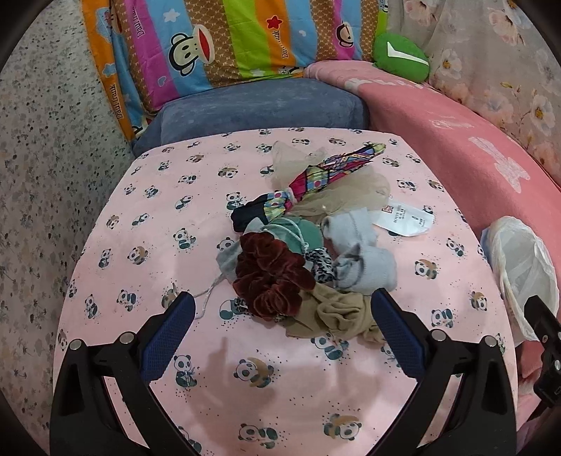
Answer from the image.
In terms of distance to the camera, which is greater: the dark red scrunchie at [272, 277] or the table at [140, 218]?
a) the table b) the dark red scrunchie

a

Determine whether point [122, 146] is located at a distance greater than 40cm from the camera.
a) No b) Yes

b

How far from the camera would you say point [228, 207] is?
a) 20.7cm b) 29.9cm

b

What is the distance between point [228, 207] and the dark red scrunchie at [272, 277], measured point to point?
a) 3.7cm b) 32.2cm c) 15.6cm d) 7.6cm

c

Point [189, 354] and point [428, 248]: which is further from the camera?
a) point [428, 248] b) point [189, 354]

a

